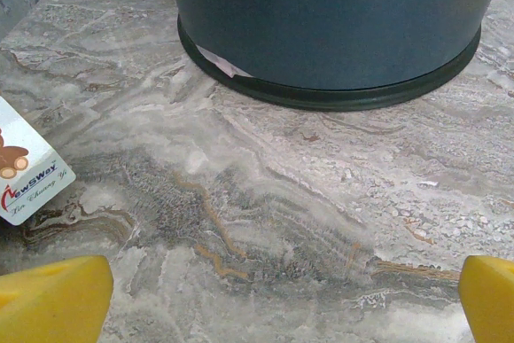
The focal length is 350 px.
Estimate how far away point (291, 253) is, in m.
0.160
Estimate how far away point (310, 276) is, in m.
0.153
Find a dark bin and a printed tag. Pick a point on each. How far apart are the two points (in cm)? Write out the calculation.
Dark bin: pixel (327, 20), depth ≈ 16.9 cm
Printed tag: pixel (30, 173), depth ≈ 14.9 cm
Difference in the image plane ≈ 15.0 cm
Depth difference = 16.9 - 14.9 = 2.0 cm
Straight-line distance = sqrt(difference in the image plane^2 + depth difference^2) = sqrt(15.0^2 + 2.0^2) = 15.1 cm
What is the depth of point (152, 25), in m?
0.275
